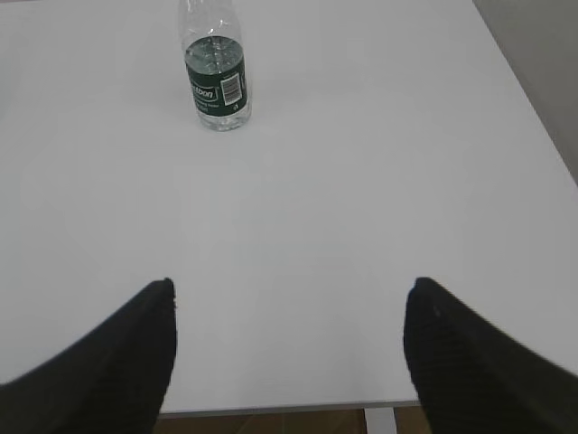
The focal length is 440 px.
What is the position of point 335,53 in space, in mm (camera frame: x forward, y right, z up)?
(557, 55, 184)

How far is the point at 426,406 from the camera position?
0.346 ft

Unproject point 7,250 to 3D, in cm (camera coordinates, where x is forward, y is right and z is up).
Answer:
(39.1, -24.8, -4.3)

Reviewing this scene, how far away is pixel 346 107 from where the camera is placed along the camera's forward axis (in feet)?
1.635

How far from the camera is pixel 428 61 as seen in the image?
54.2 cm

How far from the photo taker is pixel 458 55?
0.548 meters

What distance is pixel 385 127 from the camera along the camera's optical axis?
1.569ft

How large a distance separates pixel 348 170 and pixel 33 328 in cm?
30.3

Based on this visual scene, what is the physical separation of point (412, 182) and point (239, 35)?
0.215 m

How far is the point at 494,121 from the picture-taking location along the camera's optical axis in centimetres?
47.9

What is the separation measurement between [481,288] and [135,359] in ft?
1.087

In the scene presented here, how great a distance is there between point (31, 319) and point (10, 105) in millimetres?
275

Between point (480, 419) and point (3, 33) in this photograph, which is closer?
point (480, 419)

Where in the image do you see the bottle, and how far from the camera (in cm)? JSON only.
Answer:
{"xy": [215, 69], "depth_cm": 42.0}

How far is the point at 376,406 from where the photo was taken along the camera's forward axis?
0.320 meters

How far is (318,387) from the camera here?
31.9 cm

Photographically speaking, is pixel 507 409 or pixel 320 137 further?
pixel 320 137

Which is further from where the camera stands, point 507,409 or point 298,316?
point 298,316
